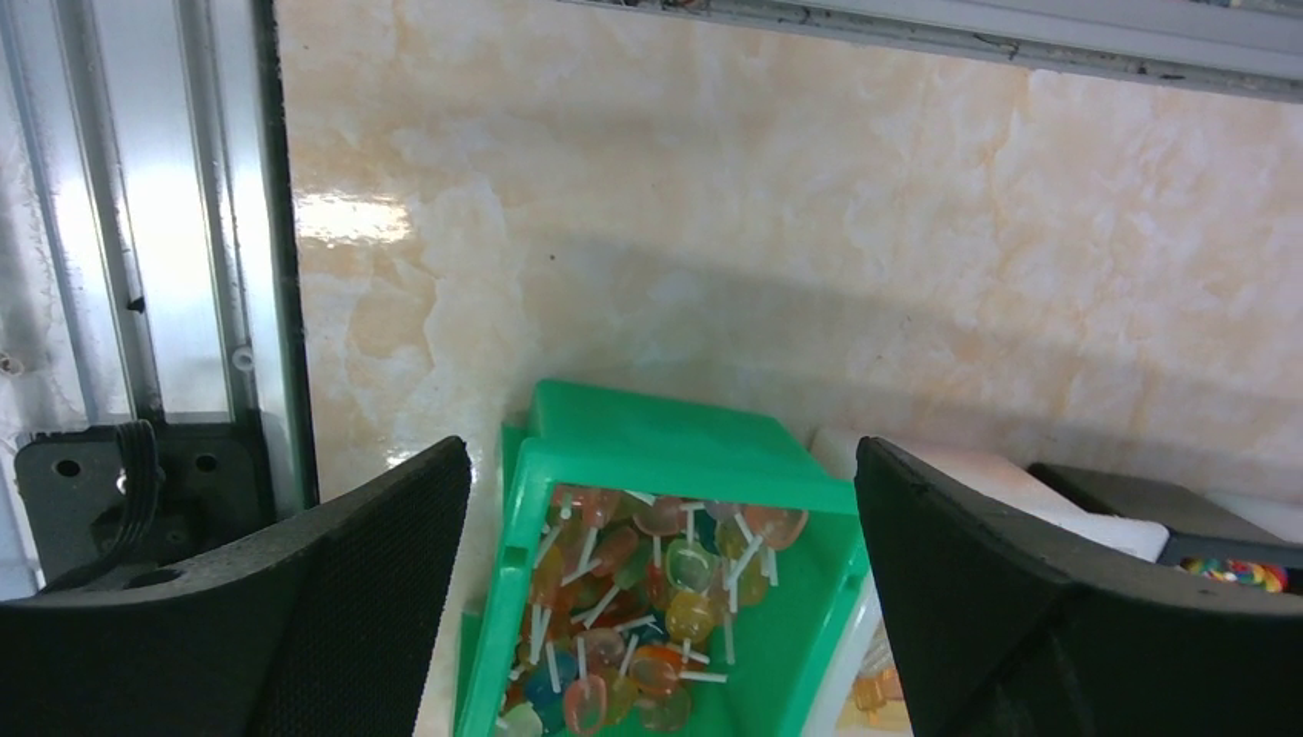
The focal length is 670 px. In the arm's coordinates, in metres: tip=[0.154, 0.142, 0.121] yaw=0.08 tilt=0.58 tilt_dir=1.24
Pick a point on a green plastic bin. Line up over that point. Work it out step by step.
Green plastic bin: at (553, 452)
Where the gripper would land: (587, 324)
Offset right in the picture ≈ -0.021 m
Offset up in the picture ≈ -0.013 m
Picture right, in the arm's axes = (cos(yaw), sin(yaw)) = (cos(0.08), sin(0.08)) = (0.997, 0.080)
Picture up, in the arm's axes = (-sin(yaw), cos(yaw)) = (-0.080, 0.997)
Move = offset right × picture right + offset up × picture up = -0.021 × (0.997, 0.080) + (-0.013) × (-0.080, 0.997) = (-0.020, -0.015) m
Goal = tip + move = (0.154, 0.142) + (-0.020, -0.015) = (0.134, 0.127) m
Distance to move = √((-0.020)² + (-0.015)²) = 0.025 m
Lined up before the move (within 0.02 m)? 0.025 ≥ 0.02, so no
